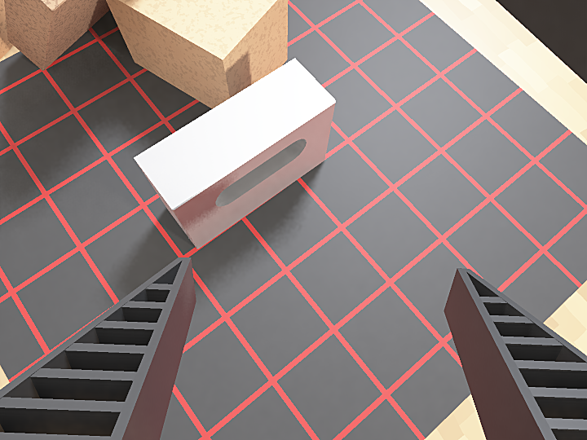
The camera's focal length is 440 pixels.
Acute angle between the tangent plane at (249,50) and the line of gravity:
0 deg
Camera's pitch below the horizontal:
69 deg
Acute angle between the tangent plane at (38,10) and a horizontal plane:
90 deg
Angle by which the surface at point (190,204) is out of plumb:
1 deg
